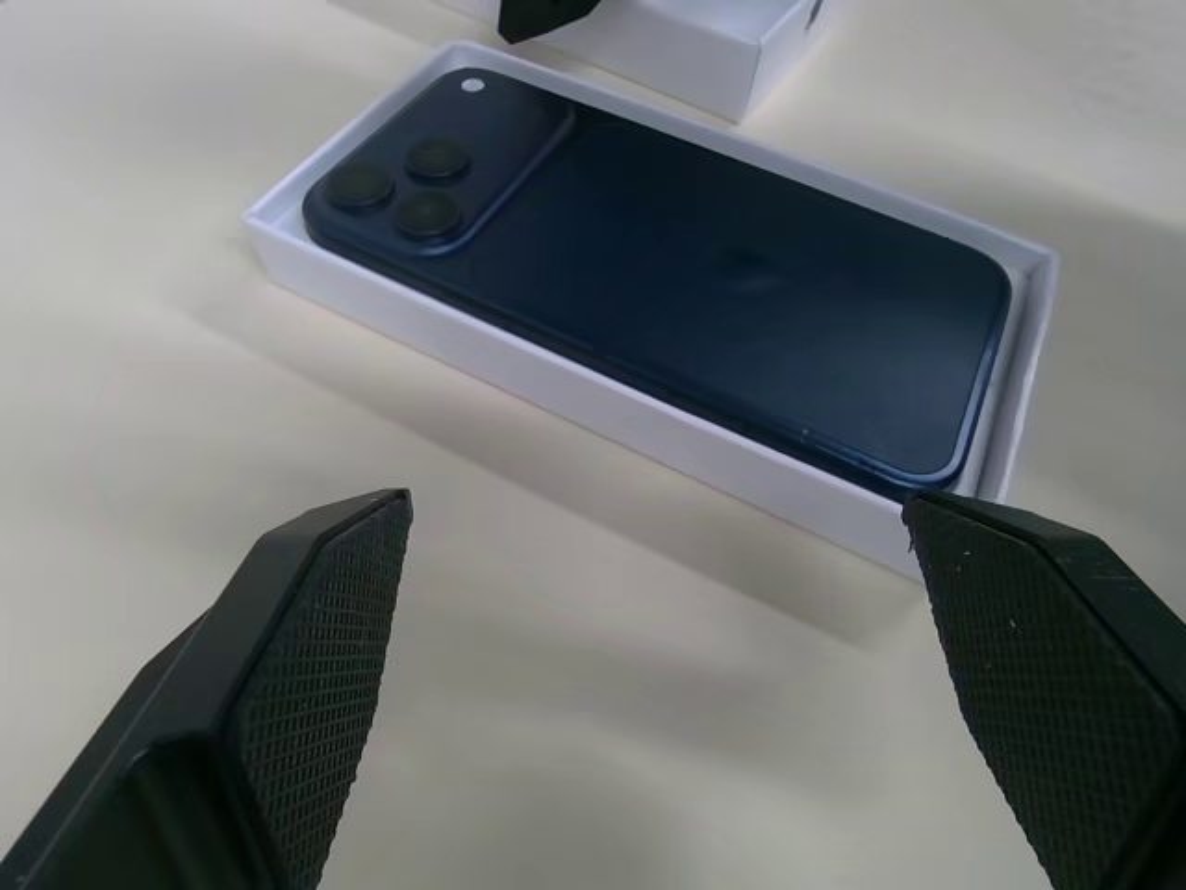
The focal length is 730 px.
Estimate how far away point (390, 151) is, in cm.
17.0
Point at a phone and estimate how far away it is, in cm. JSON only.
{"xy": [825, 329], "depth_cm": 15.4}
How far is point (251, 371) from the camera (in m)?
0.15
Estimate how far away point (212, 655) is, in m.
0.06
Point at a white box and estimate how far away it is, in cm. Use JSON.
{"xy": [734, 464], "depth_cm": 13.9}
